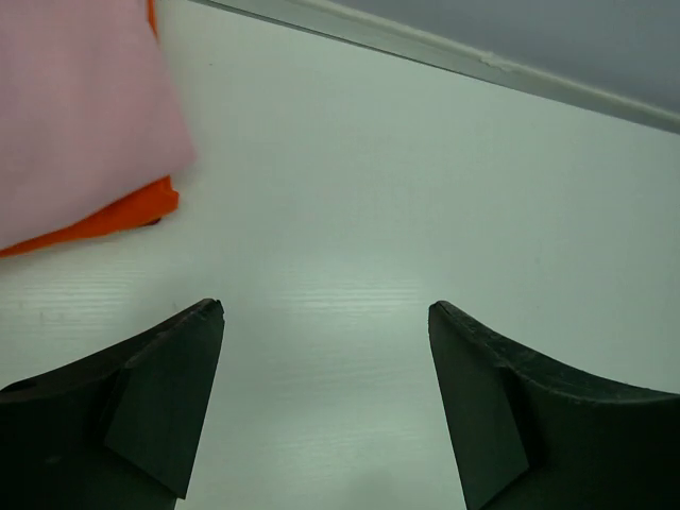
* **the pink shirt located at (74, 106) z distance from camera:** 22.6 cm
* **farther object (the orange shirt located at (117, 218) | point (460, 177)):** point (460, 177)
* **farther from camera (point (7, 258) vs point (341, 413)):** point (341, 413)
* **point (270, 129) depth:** 34.7 cm
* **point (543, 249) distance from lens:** 45.5 cm
